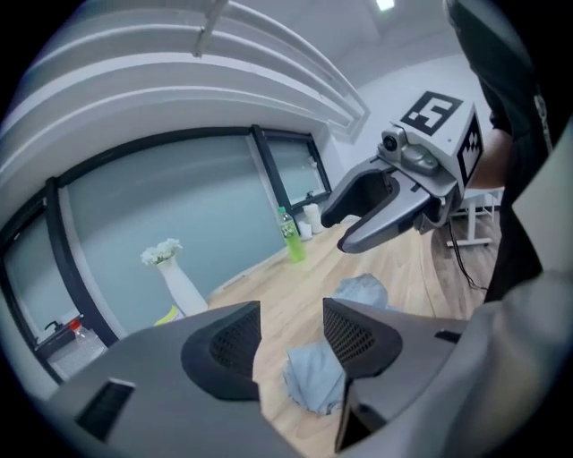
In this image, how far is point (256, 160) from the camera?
1.18 m

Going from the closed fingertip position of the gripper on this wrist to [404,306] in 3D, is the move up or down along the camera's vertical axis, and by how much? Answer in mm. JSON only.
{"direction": "down", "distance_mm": 99}

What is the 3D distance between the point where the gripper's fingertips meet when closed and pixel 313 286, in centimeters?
31.8

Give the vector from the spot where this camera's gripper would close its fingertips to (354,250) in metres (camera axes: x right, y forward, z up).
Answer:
(0.052, 0.004, 0.037)

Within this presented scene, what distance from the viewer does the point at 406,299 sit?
0.21 m

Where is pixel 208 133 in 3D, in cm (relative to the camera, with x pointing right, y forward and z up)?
(-64.8, 85.7, 79.3)

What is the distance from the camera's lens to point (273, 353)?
0.22 meters

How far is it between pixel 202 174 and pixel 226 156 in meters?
0.27

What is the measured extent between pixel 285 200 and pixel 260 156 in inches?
19.20

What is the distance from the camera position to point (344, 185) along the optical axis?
16.3 centimetres

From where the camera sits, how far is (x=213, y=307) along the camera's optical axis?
45.9 centimetres

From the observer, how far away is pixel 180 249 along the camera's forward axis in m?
0.42

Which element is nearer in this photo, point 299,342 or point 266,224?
point 299,342

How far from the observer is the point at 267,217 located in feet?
4.09

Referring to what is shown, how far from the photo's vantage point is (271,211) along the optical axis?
4.216ft

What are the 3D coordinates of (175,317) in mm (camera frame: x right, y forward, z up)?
(-450, 388, -341)

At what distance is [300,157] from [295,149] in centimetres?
11.6

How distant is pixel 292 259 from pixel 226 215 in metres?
0.67

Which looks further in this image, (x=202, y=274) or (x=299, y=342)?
(x=202, y=274)

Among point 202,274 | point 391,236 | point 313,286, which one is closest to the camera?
point 391,236

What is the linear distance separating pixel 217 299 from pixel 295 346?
0.44 m

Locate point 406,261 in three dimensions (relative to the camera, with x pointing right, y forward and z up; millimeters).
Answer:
(336, 310, -87)

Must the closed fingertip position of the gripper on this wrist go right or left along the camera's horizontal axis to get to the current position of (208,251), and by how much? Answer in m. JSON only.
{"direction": "left", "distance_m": 0.588}

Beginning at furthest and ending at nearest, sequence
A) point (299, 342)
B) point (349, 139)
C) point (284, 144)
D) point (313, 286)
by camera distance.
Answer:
point (349, 139) → point (284, 144) → point (313, 286) → point (299, 342)

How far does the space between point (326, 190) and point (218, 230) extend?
144.6 cm

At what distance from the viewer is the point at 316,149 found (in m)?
1.67
